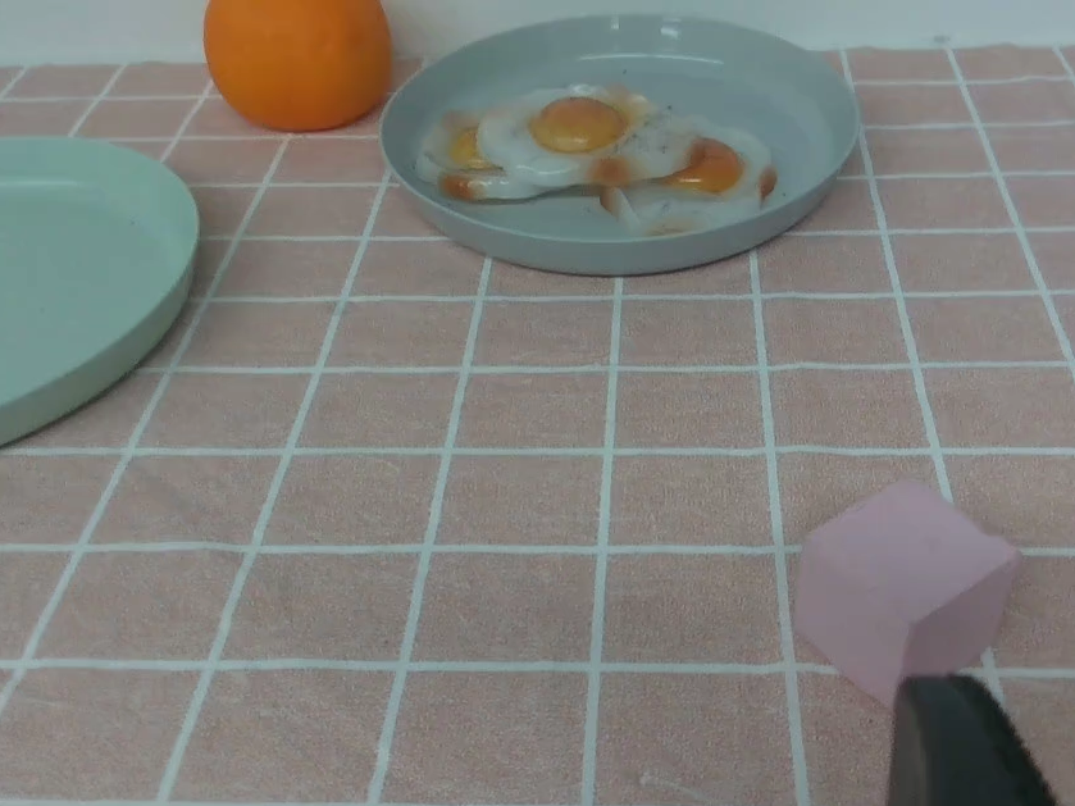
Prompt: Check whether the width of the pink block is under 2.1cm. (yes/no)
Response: No

